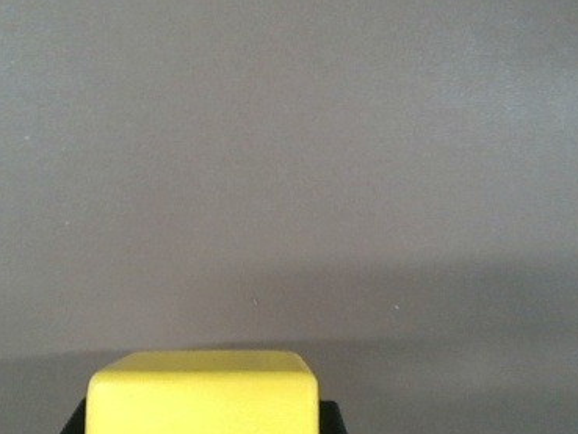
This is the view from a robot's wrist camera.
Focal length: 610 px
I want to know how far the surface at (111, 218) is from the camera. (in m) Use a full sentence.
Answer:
By my estimate, the surface at (111, 218) is 0.207 m from the camera.
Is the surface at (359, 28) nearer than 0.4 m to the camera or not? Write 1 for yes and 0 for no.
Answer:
1
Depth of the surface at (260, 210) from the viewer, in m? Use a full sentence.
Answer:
The surface at (260, 210) appears at a camera distance of 0.214 m.
